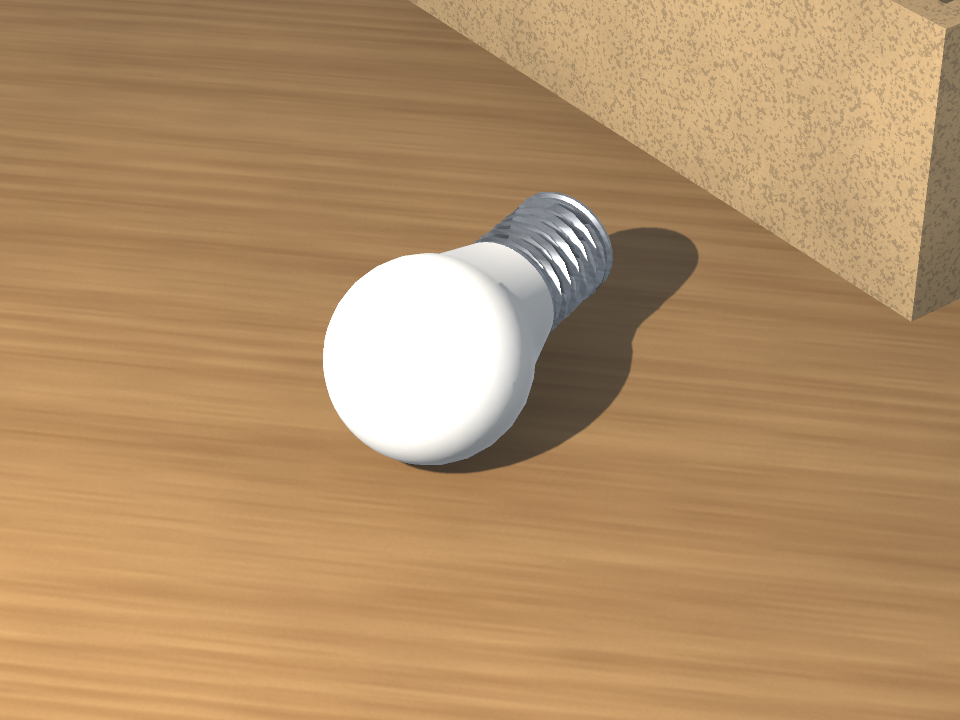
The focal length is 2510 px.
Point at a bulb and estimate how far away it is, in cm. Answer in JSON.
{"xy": [460, 332], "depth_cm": 50.2}
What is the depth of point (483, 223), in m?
0.606
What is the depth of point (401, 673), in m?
0.477
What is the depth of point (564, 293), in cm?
53.8
